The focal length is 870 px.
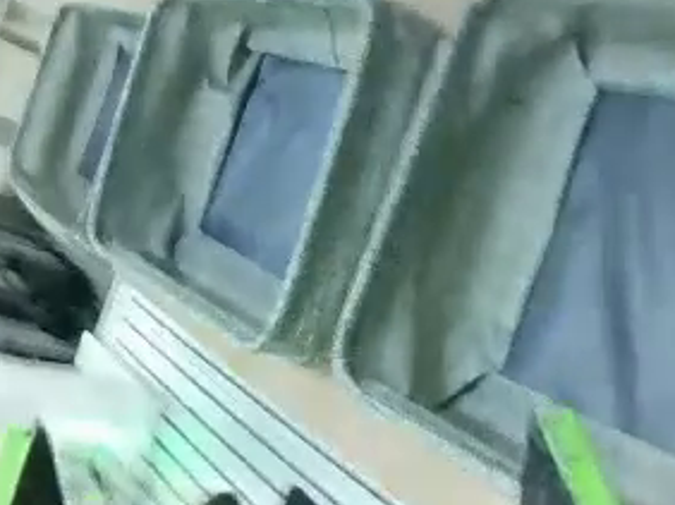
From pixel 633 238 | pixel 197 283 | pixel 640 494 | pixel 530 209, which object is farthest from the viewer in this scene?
pixel 197 283

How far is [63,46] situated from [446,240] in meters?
0.646

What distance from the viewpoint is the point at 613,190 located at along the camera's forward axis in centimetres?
42.1

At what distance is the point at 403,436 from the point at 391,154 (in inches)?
6.36

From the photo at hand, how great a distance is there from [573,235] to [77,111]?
27.30 inches

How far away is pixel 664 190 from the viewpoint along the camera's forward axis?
39.7 cm

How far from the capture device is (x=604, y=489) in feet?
0.379

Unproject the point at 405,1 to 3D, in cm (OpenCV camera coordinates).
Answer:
(5.0, -17.7, 59.6)

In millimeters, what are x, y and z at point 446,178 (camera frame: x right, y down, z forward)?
(57, -38, 449)

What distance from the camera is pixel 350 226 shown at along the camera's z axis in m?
0.480

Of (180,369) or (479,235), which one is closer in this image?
(479,235)

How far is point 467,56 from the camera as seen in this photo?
0.427m

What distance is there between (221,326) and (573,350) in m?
0.214

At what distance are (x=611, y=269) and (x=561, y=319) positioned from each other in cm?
3.6

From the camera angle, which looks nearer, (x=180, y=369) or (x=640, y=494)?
(x=640, y=494)

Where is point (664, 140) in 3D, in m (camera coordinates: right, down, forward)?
(0.160, -0.053, 0.403)

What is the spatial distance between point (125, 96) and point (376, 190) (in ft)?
0.939

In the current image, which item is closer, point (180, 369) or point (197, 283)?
point (197, 283)

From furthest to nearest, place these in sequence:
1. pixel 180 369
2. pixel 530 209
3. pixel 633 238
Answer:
pixel 180 369 → pixel 530 209 → pixel 633 238

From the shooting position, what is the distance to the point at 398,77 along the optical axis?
1.556 ft

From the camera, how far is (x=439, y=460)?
0.467 metres

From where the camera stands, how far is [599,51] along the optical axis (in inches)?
17.01

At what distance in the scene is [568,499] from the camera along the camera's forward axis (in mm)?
116
